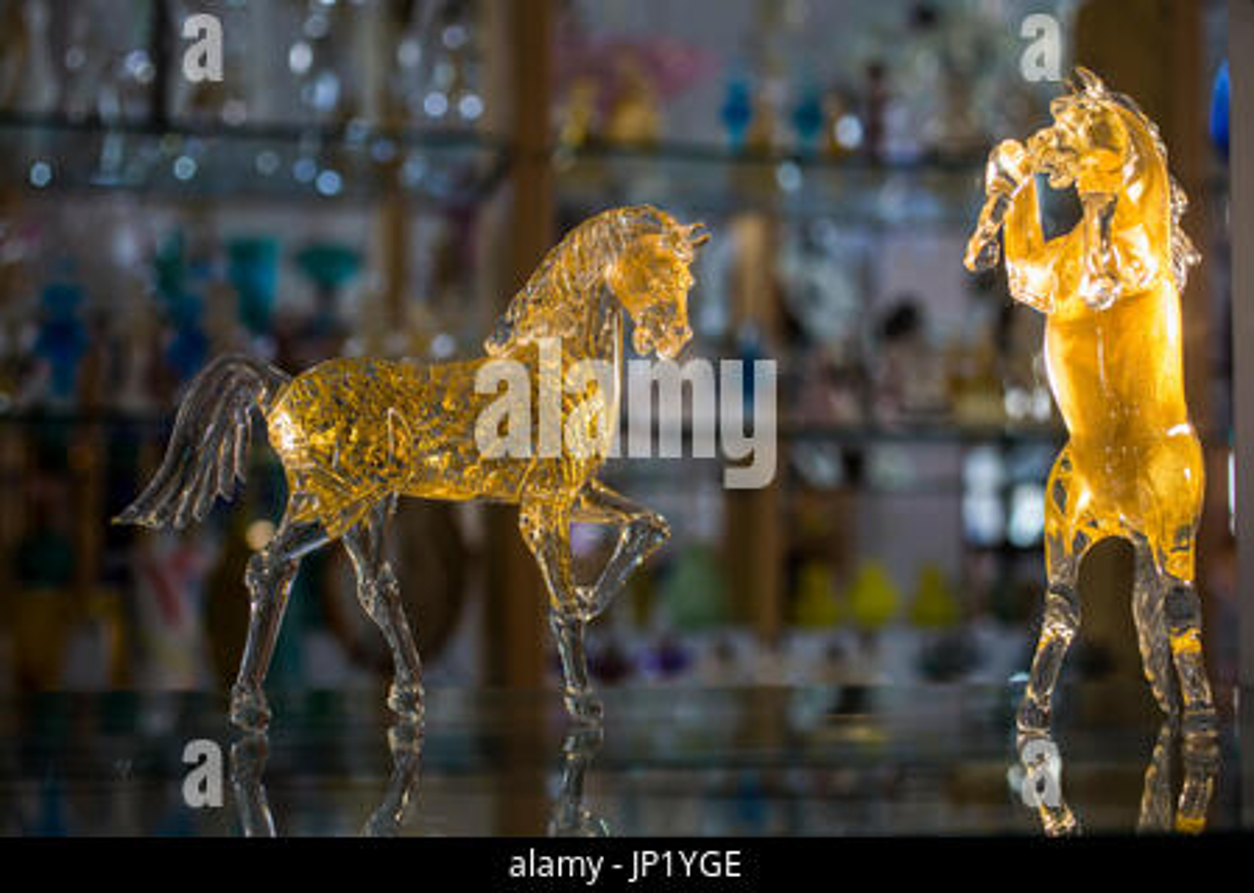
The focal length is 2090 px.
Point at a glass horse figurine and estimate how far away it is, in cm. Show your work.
Position in the image: (1107, 378)
Edges: (1079, 71), (1185, 729)
Apparent span = √((1185 − 1079)² + (729 − 71)²) = 666 px
Actual span ≈ 29.5 cm
Depth = focal length × actual span / apparent span = 2090 × 29.5 / 666 = 92.6 cm
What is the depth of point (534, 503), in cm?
93.0
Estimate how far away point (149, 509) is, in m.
0.929
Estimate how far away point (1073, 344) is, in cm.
93.1
